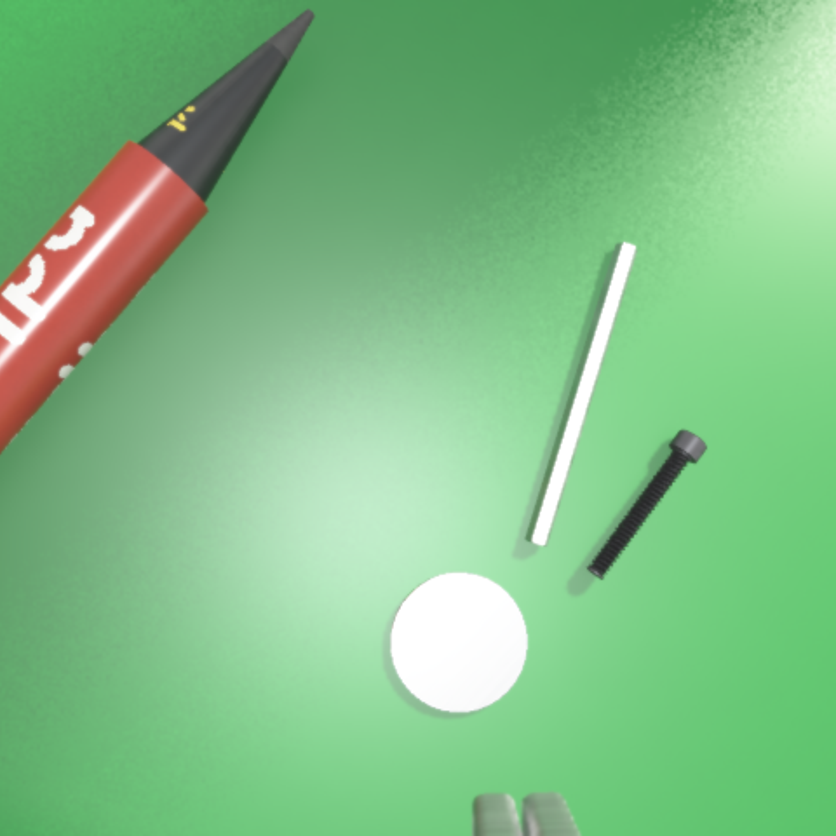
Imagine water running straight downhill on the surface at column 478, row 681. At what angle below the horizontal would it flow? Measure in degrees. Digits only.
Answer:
0
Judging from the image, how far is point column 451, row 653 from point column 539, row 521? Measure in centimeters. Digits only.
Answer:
2.9
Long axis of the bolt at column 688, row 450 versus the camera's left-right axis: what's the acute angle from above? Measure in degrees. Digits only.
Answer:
52
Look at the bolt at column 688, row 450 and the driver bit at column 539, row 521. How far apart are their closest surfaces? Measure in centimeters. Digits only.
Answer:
0.8
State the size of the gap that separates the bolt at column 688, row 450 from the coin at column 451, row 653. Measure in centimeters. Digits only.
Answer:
1.5
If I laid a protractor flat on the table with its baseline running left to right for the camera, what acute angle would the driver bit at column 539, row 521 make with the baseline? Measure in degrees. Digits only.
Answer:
72
